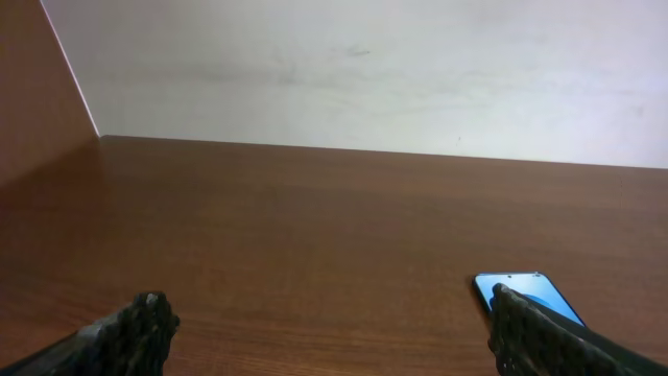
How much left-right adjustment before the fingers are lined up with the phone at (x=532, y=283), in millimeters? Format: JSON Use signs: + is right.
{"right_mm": 194}
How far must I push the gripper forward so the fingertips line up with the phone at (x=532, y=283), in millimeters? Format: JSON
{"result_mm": 185}
